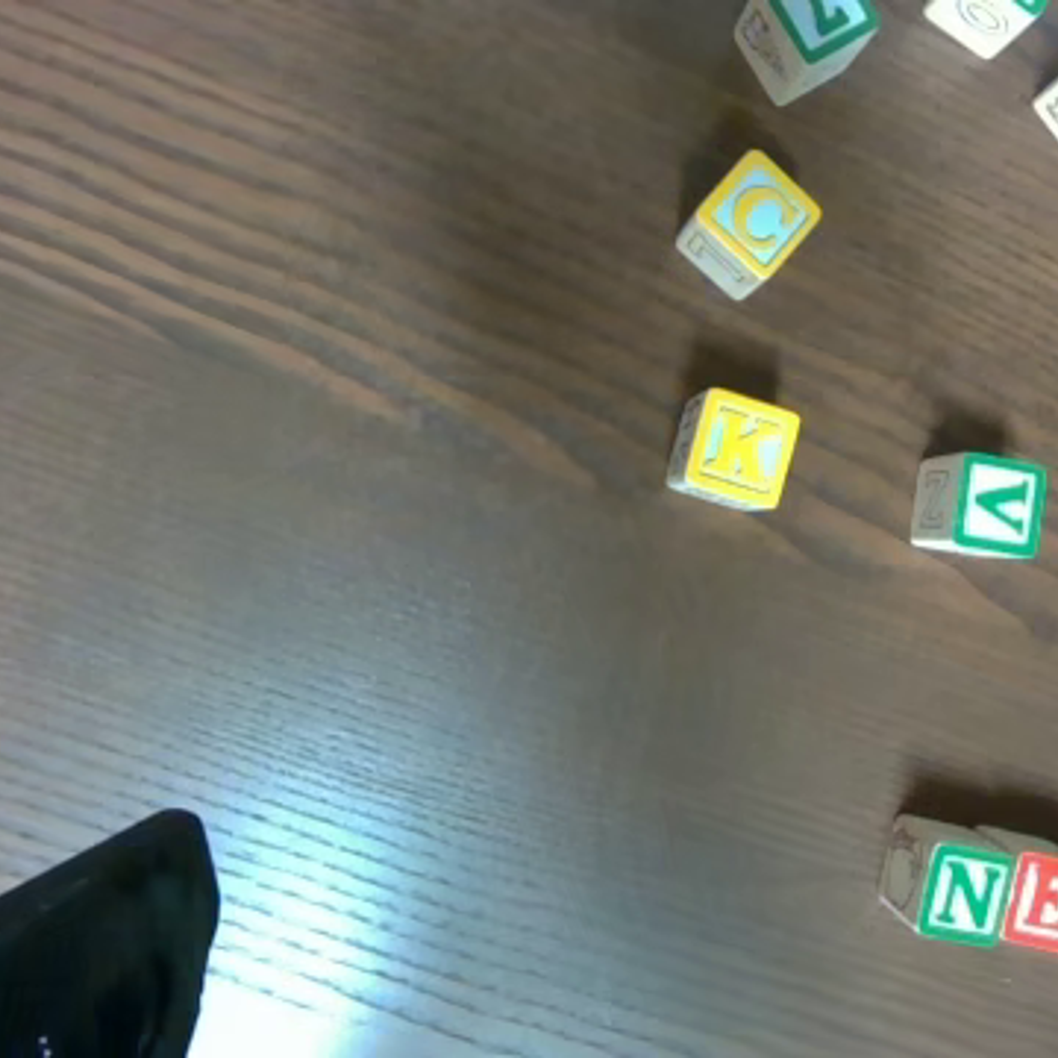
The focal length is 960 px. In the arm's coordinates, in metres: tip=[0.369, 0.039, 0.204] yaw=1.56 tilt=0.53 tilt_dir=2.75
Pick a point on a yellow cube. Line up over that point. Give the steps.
Yellow cube: pixel (733, 445)
Where the gripper would land: (515, 655)
Offset right in the picture ≈ 0.061 m
Offset up in the picture ≈ 0.067 m
Picture right, in the arm's axes = (cos(yaw), sin(yaw)) = (cos(1.56), sin(1.56)) = (0.011, 1.000)
Picture up, in the arm's axes = (-sin(yaw), cos(yaw)) = (-1.000, 0.011)
Move = offset right × picture right + offset up × picture up = 0.061 × (0.011, 1.000) + 0.067 × (-1.000, 0.011) = (-0.066, 0.062) m
Goal = tip + move = (0.369, 0.039) + (-0.066, 0.062) = (0.303, 0.101) m
Length of the move = √((-0.066)² + 0.062²) = 0.091 m
Lined up before the move (within 0.02 m)? 0.091 ≥ 0.02, so no
